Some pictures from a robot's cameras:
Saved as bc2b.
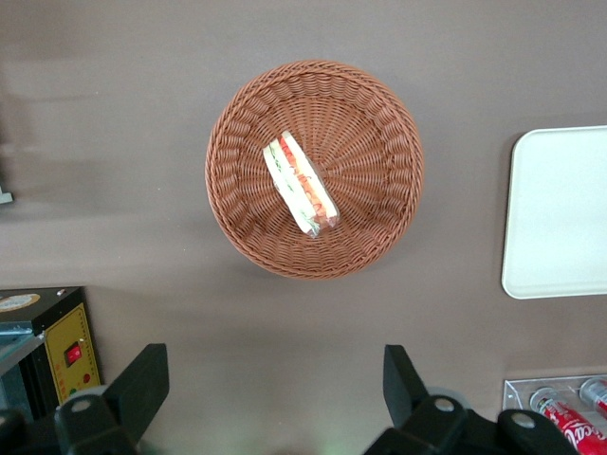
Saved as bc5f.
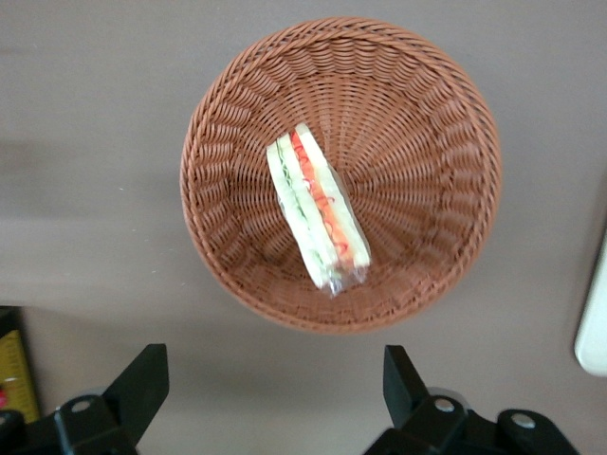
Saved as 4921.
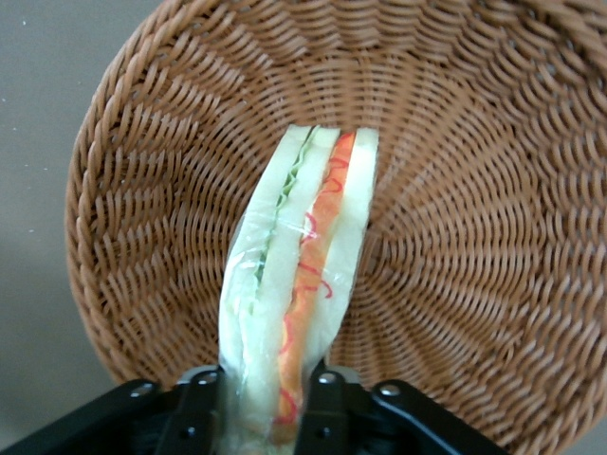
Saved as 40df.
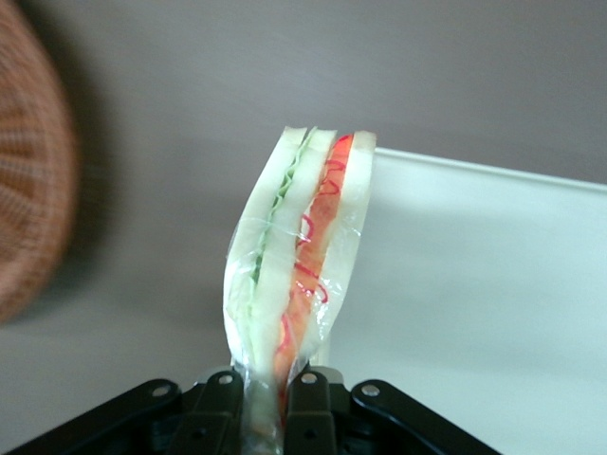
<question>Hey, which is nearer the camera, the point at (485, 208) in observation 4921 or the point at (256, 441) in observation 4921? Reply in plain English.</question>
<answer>It's the point at (256, 441) in observation 4921.</answer>
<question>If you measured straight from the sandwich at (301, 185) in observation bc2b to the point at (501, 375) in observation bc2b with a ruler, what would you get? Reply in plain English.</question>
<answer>Just about 50.0 cm.</answer>
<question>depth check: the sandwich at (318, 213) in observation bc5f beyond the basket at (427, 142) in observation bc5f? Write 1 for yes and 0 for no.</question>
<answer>0</answer>
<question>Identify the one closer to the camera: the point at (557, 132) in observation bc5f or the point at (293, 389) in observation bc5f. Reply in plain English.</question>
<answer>The point at (557, 132) in observation bc5f sits closer.</answer>
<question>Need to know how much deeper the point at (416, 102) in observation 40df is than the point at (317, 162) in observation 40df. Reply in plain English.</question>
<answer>Around 10.4 cm deeper.</answer>
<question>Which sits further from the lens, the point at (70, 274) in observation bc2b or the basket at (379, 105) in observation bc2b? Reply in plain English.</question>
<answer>The point at (70, 274) in observation bc2b is farther.</answer>
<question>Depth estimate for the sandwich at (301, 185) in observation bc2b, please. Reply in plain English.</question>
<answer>Roughly 45.7 cm from the viewpoint.</answer>
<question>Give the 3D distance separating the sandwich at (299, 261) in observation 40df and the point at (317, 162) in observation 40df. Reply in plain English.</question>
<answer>Looks like 4.5 cm.</answer>
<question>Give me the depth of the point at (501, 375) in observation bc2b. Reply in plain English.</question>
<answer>About 64.0 cm.</answer>
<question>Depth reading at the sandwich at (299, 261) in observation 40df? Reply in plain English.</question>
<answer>It's 13.2 cm away.</answer>
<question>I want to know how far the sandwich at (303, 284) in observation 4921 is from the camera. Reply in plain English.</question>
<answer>13.6 cm.</answer>
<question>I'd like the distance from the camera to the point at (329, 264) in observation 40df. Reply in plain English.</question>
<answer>Somewhere near 13.3 cm.</answer>
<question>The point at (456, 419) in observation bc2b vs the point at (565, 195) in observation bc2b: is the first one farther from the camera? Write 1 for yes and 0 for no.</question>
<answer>0</answer>
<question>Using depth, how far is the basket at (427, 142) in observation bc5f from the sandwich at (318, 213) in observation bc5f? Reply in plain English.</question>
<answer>roughly 14.7 cm</answer>
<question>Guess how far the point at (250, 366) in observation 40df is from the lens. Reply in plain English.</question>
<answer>Roughly 12.4 cm from the viewpoint.</answer>
